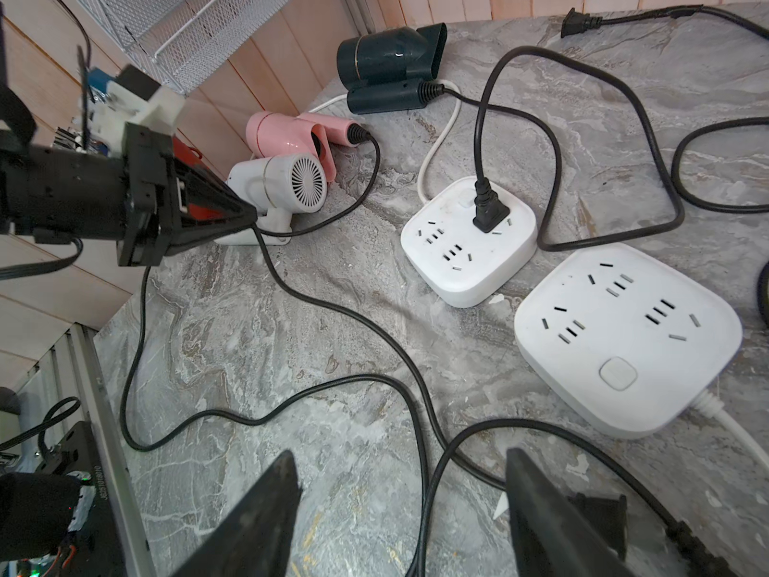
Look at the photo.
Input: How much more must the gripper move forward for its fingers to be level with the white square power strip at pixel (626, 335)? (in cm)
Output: 10 cm.
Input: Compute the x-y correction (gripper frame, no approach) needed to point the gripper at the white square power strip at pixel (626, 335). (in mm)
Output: 131 mm to the right, then 23 mm down.
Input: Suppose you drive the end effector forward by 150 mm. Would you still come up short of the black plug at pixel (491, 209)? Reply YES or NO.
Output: YES.
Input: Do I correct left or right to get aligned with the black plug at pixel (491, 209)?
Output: Right.
